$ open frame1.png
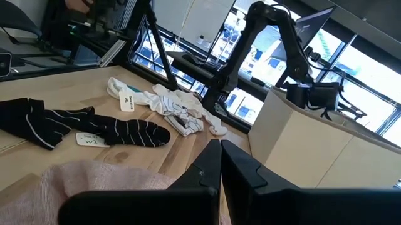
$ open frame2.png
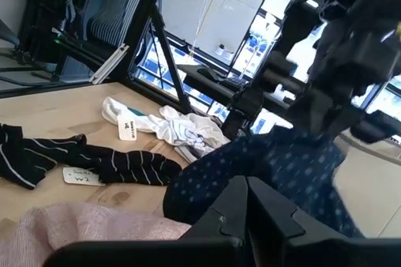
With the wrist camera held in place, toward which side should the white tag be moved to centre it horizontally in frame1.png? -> right
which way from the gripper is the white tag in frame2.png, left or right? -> left
